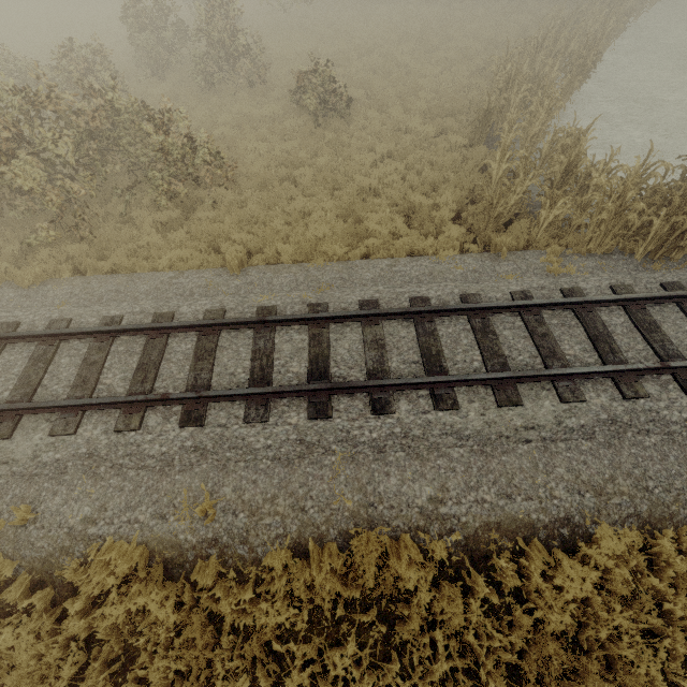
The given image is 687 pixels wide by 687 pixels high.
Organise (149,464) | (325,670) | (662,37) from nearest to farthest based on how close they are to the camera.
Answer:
(325,670), (149,464), (662,37)

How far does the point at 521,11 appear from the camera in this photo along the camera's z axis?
21.2m

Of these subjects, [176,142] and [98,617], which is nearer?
[98,617]

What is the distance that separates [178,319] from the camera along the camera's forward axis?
690cm

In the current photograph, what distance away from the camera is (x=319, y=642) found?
173 inches

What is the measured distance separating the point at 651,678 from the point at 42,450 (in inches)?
350

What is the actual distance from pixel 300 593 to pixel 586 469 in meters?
4.47

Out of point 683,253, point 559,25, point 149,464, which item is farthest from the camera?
point 559,25

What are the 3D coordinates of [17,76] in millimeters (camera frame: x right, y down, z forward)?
(-11826, -9683, 12469)

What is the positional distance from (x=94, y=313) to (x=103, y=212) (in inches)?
168

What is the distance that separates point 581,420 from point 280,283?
6155 mm

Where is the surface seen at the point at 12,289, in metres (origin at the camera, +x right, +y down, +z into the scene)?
(-7.51, -1.23, 7.79)

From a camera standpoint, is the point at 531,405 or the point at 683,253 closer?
the point at 531,405

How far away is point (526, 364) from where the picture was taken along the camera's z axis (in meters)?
6.07

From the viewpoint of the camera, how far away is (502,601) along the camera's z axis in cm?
470

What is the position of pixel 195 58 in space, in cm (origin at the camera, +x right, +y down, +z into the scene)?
(-586, -1132, 1364)

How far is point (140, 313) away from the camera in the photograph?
7004mm

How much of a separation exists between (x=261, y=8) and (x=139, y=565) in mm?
34166

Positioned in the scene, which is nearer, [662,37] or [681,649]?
[681,649]

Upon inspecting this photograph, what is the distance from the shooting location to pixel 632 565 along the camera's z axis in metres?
4.60

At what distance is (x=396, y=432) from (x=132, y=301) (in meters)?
6.20

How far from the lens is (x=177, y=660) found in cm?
430

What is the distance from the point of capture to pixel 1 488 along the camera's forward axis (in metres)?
5.22
